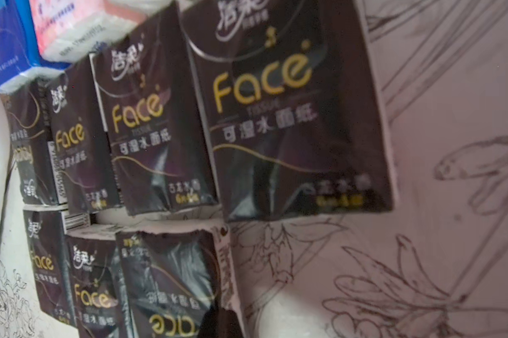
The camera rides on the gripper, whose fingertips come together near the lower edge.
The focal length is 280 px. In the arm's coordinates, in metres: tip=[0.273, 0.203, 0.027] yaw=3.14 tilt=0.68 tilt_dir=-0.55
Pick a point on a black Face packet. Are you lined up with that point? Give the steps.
Black Face packet: at (79, 134)
Spot straight below the gripper: (250, 297)
Gap right in the picture ≈ -0.073 m
Gap up in the picture ≈ 0.060 m
Picture right, in the arm's axes = (cos(yaw), sin(yaw)) = (cos(3.14), sin(3.14)) = (-1.000, 0.002)
Picture up, in the arm's axes = (-sin(yaw), cos(yaw)) = (-0.002, -1.000)
Move = gap right × picture right + gap up × picture up = -0.073 × (-1.000, 0.002) + 0.060 × (-0.002, -1.000) = (0.073, -0.060) m
Goal = tip + move = (0.273, 0.203) + (0.073, -0.060) = (0.346, 0.143) m
Length of the move = √(0.073² + (-0.060)²) = 0.094 m
Lined up (within 0.02 m)? 0.094 ≥ 0.02, so no
